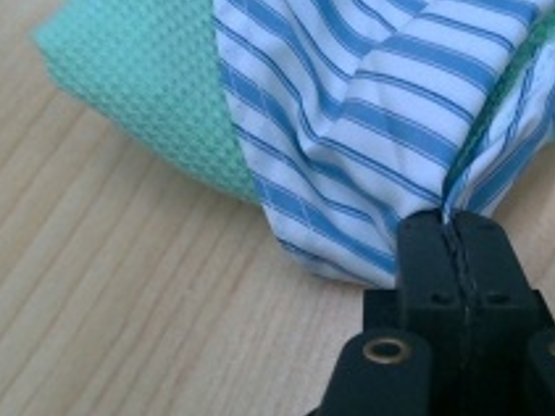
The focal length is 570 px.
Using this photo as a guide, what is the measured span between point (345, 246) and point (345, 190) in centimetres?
1.2

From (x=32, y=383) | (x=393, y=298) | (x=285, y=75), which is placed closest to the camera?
(x=393, y=298)

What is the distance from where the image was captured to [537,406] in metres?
0.06

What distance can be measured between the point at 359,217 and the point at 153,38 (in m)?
0.05

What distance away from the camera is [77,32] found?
0.385ft

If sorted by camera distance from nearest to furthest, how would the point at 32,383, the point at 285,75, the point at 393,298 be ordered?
the point at 393,298
the point at 285,75
the point at 32,383

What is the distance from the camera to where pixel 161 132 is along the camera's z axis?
11.4 cm

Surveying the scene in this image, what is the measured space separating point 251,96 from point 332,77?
2.4 centimetres

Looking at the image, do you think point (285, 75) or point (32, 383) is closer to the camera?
point (285, 75)

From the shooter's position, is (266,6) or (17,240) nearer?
(266,6)

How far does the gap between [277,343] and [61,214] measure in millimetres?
66

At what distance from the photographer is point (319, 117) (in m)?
0.11

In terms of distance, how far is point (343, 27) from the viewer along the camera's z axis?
0.12 m

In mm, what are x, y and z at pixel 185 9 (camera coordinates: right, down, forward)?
(-17, -38, 115)

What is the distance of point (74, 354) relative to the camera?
0.14 meters

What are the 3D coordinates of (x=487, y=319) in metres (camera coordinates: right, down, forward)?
(0.027, 0.015, 0.071)

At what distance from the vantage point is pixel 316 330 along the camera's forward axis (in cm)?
12.1

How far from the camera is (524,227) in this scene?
0.12 m

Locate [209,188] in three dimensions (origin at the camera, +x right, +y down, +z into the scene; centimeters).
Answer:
(-1.6, -0.5, 14.4)

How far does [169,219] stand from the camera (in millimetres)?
143

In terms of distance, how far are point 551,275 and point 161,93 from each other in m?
0.09

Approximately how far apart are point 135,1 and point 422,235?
0.241ft
